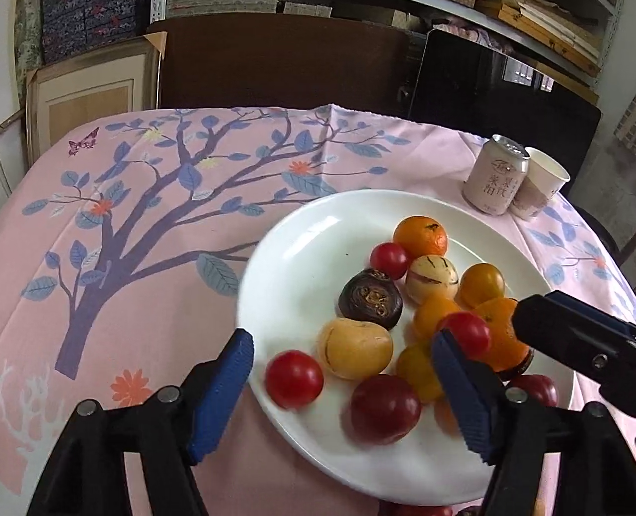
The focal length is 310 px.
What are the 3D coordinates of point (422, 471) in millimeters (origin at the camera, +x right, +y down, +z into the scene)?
(56, 122, 135)

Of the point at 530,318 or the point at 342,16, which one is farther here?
the point at 342,16

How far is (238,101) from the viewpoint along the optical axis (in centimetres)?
92.1

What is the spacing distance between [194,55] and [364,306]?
1022 millimetres

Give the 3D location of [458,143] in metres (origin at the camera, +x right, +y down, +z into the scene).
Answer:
(0.244, -0.203, 0.469)

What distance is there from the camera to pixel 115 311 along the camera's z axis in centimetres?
19.0

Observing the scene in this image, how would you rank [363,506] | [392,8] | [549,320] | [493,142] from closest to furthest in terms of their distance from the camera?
[549,320], [363,506], [493,142], [392,8]

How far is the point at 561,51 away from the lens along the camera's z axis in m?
0.715

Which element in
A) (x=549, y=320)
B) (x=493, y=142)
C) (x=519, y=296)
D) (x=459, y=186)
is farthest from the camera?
(x=459, y=186)

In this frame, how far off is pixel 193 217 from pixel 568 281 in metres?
0.413

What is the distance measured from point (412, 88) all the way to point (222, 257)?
100.1cm

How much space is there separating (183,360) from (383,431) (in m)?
0.129

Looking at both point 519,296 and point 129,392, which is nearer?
point 129,392

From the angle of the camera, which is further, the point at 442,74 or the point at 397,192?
the point at 442,74

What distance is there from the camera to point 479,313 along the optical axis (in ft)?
0.528

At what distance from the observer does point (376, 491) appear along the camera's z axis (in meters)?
0.109

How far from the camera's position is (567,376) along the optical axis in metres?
0.158

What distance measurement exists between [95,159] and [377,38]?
2.987 feet

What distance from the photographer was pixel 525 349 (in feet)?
0.481

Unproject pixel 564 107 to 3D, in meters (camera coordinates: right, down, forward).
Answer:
(1.007, -0.632, 0.841)

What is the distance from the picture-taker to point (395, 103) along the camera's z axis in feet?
3.181

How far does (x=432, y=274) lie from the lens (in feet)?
0.667

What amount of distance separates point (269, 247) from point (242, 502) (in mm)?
164
